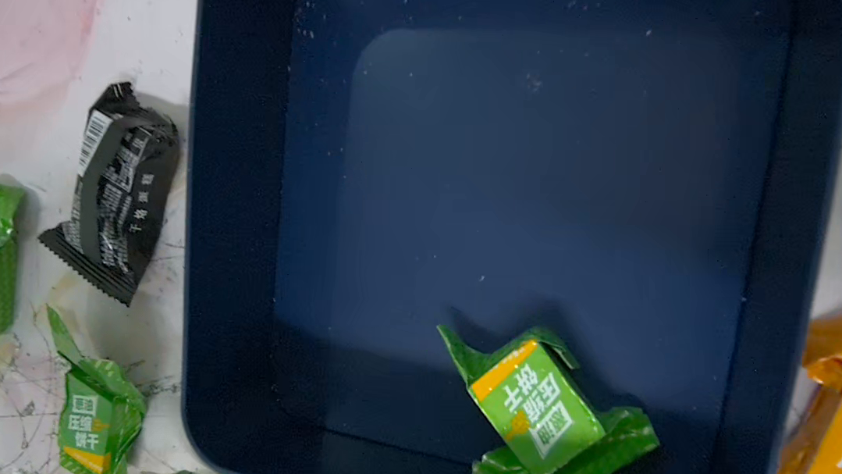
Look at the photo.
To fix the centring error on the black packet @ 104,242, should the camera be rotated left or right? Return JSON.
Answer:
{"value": "left"}
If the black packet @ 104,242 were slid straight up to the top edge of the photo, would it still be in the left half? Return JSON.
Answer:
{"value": "yes"}
